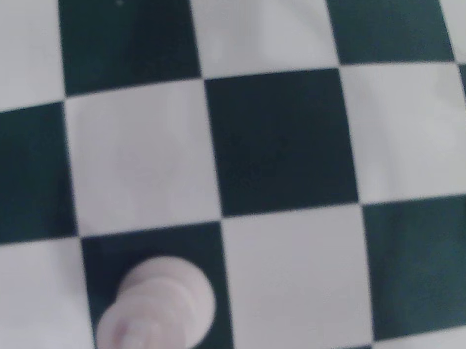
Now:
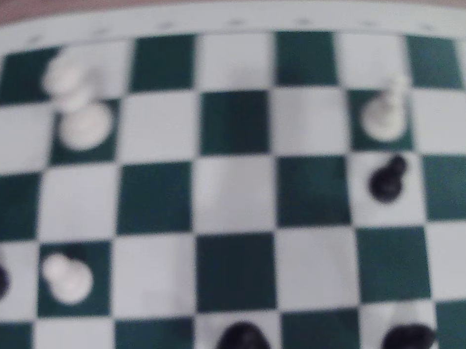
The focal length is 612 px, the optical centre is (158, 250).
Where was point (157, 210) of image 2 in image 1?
hidden
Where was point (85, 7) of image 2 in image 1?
out of view
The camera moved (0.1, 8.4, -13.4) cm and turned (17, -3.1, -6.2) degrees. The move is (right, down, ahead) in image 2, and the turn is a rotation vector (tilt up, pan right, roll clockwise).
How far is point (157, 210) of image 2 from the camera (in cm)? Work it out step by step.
Same point in image 1: hidden, so can't triangulate
Estimated depth ≈ 28.5 cm
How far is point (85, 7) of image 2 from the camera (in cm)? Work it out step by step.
Same point in image 1: out of view, so can't triangulate
Estimated depth ≈ 32.1 cm
